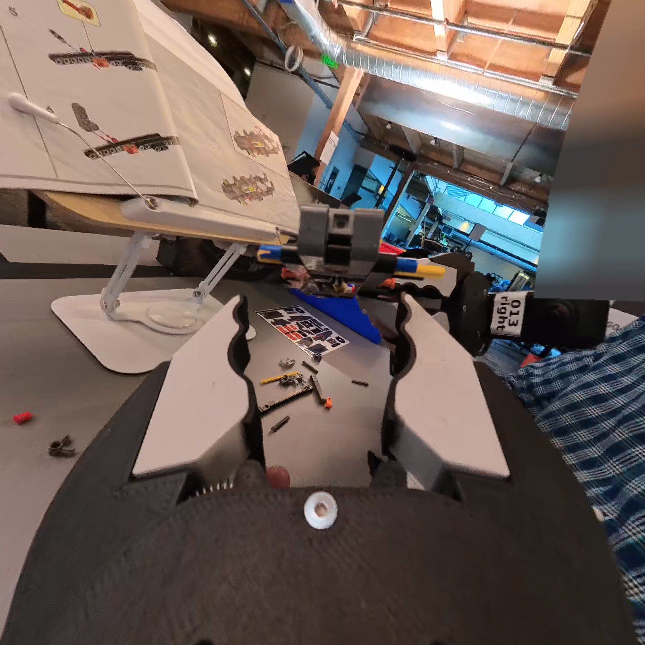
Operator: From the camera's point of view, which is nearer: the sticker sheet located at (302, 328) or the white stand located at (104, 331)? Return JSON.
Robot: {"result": "white stand"}
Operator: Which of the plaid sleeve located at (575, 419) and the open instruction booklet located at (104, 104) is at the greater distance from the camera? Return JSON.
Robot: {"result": "plaid sleeve"}
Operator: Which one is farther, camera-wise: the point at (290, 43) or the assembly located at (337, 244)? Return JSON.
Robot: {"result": "point at (290, 43)"}
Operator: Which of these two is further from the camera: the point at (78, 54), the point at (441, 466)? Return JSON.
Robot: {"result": "point at (78, 54)"}
